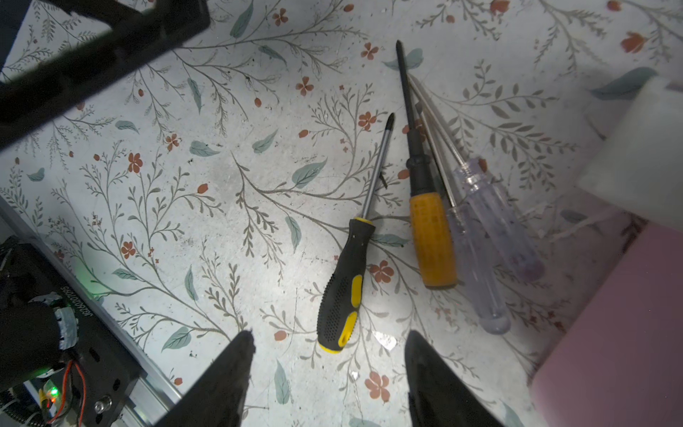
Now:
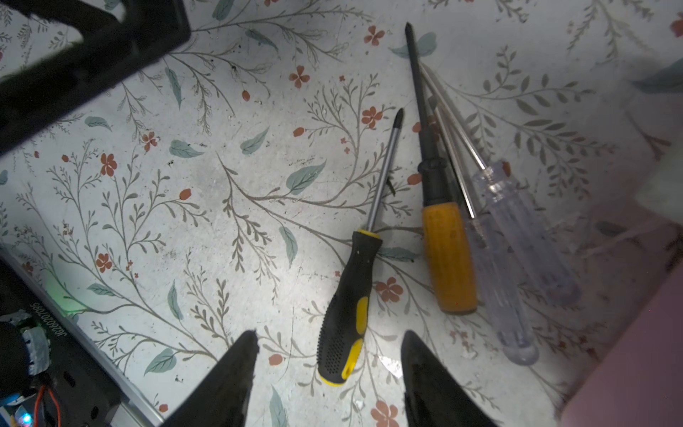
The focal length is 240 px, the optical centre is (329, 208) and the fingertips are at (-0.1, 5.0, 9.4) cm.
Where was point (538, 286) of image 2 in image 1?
[511, 267]
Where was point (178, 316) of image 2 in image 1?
[194, 297]
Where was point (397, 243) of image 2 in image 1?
[389, 231]
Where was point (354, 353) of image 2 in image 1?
[350, 324]
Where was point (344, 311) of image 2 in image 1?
[341, 287]
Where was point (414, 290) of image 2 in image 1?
[403, 272]
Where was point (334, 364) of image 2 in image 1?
[332, 332]
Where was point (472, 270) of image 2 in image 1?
[452, 252]
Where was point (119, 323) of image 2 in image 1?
[140, 304]
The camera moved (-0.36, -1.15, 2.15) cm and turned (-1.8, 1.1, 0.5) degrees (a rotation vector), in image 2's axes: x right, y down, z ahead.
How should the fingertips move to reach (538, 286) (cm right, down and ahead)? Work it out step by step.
In image 1: (511, 267)
Lens distortion: small
With the camera's turn undone = (511, 267) rotated by (1.8, -1.1, -0.5) degrees = (503, 257)
Parallax in x = 503 - 538 = -35 px
Pixels from centre = 503 - 329 = 174 px
Depth = (focal length * move right - pixels from centre * move ahead) / parallax = (240 * (-0.36) - 174 * 2.15) / (-35) = (-86.4 - 374.1) / (-35) = -460.5 / (-35) = 13.2 cm
Right of the camera ≈ 11.6 cm
Down from the camera ≈ 4.0 cm
Offset = (right, down, depth) - fingertips = (11.6, 4.0, 13.2) - (-0.1, 5.0, 9.4) = (11.7, -1.0, 3.8) cm
Between the fingers? no
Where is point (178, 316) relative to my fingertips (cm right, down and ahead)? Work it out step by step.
In image 1: (194, 297)
Lens distortion: small
With the camera's turn undone = (194, 297) rotated by (1.8, -1.1, -0.5) degrees = (190, 291)
Parallax in y = 291 - 316 = -25 px
Pixels from centre = 291 - 208 = 83 px
Depth = (focal length * move down - pixels from centre * move ahead) / parallax = (240 * (-1.15) - 83 * 2.15) / (-25) = (-276 - 178.45) / (-25) = -454.45 / (-25) = 18.2 cm
Right of the camera ≈ -11.4 cm
Down from the camera ≈ 7.7 cm
Offset = (right, down, depth) - fingertips = (-11.4, 7.7, 18.2) - (-0.1, 5.0, 9.4) = (-11.3, 2.7, 8.8) cm
Between the fingers? no
